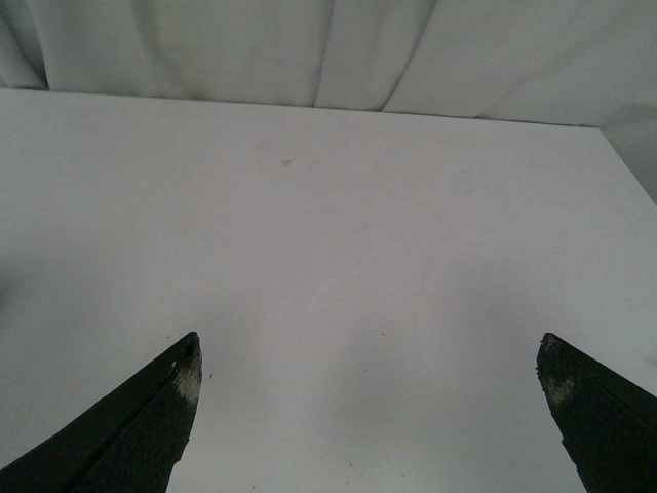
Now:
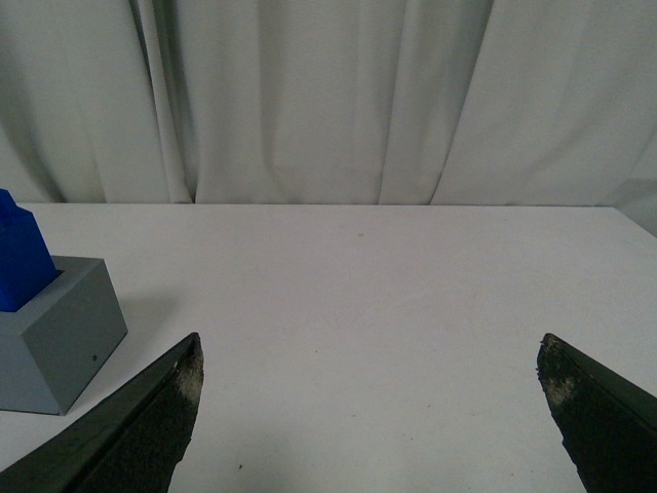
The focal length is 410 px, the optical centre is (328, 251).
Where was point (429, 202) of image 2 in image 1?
[382, 108]
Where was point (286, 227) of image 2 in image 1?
[184, 143]
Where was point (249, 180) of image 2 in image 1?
[126, 62]
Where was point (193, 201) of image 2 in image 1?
[45, 86]
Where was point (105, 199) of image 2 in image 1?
out of view
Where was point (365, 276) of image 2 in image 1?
[287, 238]
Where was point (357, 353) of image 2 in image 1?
[265, 378]
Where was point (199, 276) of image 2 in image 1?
[48, 234]
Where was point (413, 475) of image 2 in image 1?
out of view
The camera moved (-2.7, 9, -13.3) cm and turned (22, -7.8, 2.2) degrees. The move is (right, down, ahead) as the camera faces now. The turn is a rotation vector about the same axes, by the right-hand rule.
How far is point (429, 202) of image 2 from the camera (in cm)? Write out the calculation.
In image 1: (382, 108)
Lens distortion: small
With the camera's turn undone = (382, 108) rotated by (-22, 7.8, -2.2) degrees = (434, 267)
Disparity in y = 267 - 202 = 65 px
Pixels from centre = 267 - 251 = 16 px
Depth = (focal length × move down - pixels from centre × move ahead) / disparity = (410 × 9 - 16 × (-13.3)) / 65 = (3690 - (-212.8)) / 65 = 3902.8 / 65 = 60.0 cm
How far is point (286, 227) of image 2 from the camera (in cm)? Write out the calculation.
In image 1: (184, 143)
Lens distortion: small
With the camera's turn undone = (184, 143) rotated by (-22, 7.8, -2.2) degrees = (246, 309)
Disparity in y = 309 - 227 = 82 px
Pixels from centre = 309 - 251 = 58 px
Depth = (focal length × move down - pixels from centre × move ahead) / disparity = (410 × 9 - 58 × (-13.3)) / 82 = (3690 - (-771.4)) / 82 = 4461.4 / 82 = 54.4 cm
